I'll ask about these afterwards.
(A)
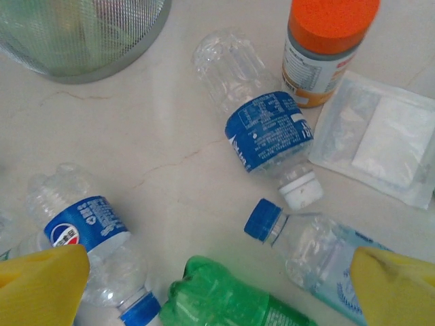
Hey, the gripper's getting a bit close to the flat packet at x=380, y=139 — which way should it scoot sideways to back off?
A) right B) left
B) left
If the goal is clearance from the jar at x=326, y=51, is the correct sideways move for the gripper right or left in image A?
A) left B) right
A) left
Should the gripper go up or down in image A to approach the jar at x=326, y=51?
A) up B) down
A) up
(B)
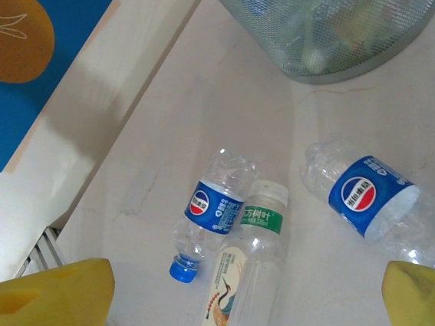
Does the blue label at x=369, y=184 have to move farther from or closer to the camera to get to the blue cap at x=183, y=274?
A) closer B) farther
B) farther
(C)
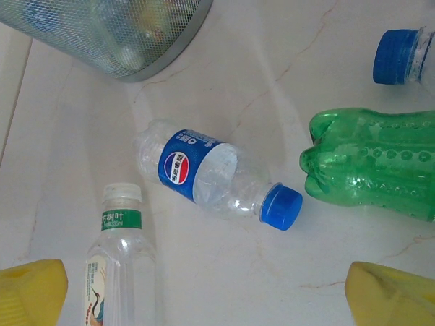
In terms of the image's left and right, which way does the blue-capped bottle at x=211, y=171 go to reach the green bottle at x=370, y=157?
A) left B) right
B) right
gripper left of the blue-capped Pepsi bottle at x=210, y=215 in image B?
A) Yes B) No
B) No
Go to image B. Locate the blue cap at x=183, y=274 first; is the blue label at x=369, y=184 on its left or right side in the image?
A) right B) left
A) right
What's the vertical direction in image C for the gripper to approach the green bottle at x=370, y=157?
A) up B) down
A) up
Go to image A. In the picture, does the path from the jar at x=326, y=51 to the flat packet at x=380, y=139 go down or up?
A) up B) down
B) down
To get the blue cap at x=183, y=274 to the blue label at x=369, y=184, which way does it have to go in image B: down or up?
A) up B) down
A) up
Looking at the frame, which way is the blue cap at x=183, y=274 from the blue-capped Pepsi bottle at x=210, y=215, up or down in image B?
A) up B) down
B) down
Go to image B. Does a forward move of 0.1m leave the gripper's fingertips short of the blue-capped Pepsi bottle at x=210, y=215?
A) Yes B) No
A) Yes
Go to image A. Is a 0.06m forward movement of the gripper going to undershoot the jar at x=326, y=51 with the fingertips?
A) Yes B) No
A) Yes
